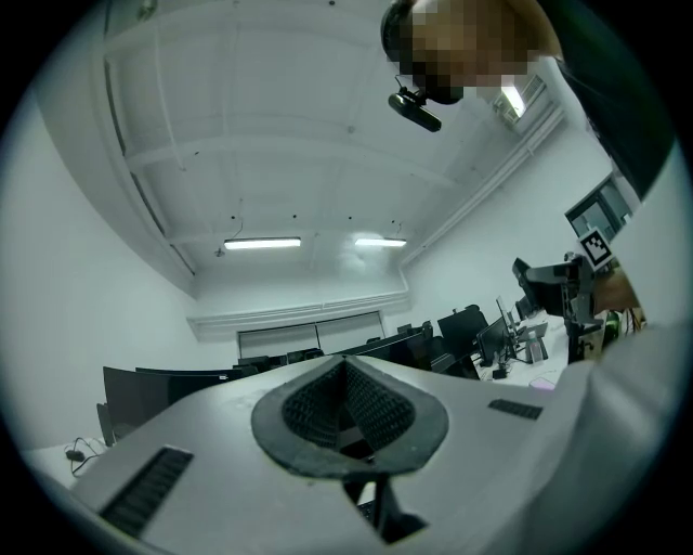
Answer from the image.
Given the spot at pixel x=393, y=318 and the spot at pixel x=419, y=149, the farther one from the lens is the spot at pixel x=393, y=318.
